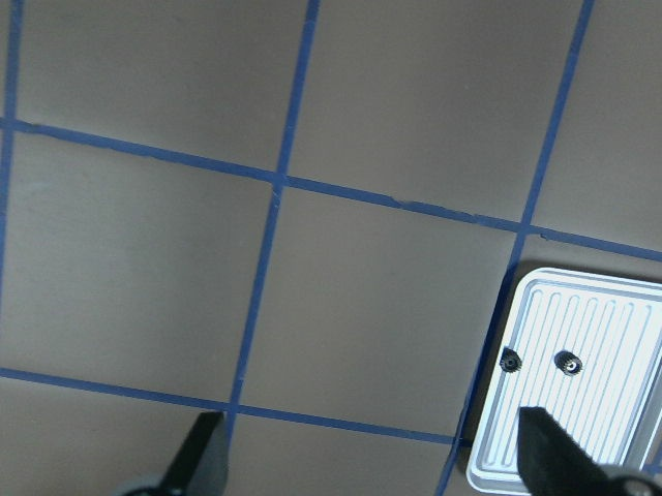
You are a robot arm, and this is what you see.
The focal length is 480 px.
Point to the tray. Return JSON. -> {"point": [621, 433]}
How far is the spot at (30, 219) from me, looking through this camera? Answer in centimetres. Return JSON. -> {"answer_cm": 43.8}
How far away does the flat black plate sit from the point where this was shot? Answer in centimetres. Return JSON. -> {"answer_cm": null}
